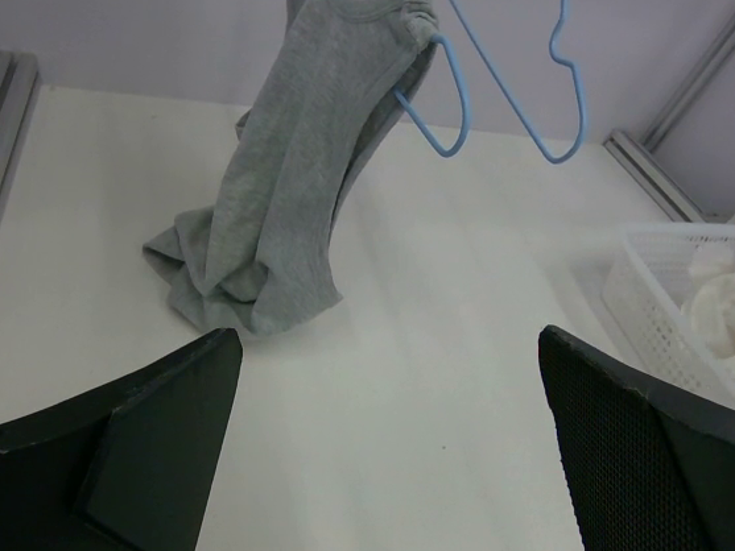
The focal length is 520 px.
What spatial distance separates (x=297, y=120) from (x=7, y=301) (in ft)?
1.017

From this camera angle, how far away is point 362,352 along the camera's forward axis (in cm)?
53.1

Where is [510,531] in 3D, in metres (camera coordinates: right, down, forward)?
(0.125, 0.225, 0.445)

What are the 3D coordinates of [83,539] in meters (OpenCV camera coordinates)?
(-0.042, 0.039, 0.077)

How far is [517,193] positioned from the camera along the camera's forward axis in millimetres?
817

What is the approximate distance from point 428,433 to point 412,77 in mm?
332

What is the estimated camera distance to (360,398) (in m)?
0.495

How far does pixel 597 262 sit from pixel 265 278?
1.679 ft

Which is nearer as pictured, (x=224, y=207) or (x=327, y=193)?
(x=327, y=193)

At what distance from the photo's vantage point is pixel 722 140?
90.7 cm

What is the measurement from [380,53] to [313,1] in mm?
107

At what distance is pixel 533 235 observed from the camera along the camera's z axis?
750 millimetres

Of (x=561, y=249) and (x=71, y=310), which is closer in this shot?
(x=71, y=310)

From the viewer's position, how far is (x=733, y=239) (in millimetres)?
722

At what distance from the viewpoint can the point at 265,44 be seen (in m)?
0.707

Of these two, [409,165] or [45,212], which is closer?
[45,212]

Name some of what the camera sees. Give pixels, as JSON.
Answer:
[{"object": "blue hanger", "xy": [444, 152]}]

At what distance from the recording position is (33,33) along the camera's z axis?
629 millimetres
